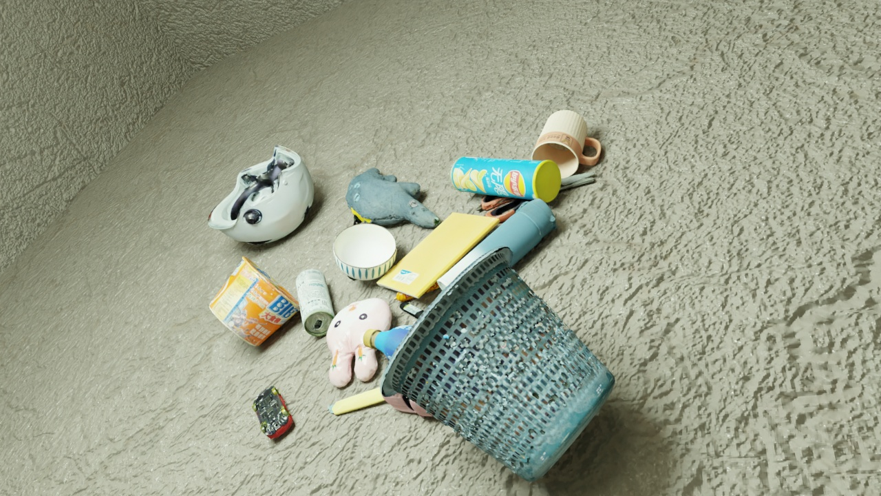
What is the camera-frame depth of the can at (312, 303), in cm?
117.4
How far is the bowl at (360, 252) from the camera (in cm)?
117.7
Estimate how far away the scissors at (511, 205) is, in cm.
112.5
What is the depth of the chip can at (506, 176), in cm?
113.6
